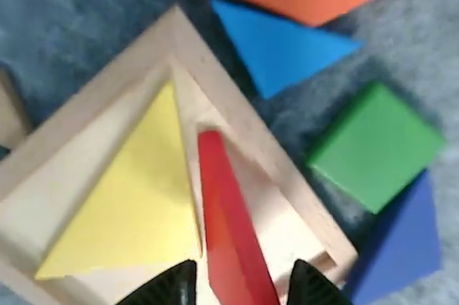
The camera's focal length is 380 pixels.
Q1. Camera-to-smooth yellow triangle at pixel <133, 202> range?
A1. 0.142 metres

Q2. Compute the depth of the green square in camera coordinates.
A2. 0.129 metres

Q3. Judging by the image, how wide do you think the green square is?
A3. 0.035 metres

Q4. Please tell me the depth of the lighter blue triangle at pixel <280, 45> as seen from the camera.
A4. 0.116 metres

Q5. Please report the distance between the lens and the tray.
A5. 0.123 metres

